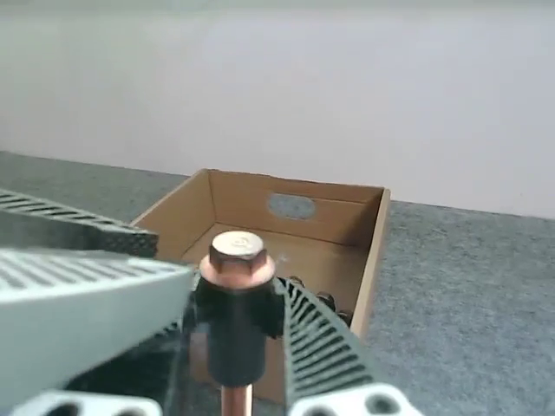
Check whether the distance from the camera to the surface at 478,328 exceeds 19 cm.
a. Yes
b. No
a.

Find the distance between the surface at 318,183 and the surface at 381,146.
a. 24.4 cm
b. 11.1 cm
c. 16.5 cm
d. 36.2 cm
b.

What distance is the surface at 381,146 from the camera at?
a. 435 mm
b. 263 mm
a.

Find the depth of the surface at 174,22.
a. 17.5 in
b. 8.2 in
a.

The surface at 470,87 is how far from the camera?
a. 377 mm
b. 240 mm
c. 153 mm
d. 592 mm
a.

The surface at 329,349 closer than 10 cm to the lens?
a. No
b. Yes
b.

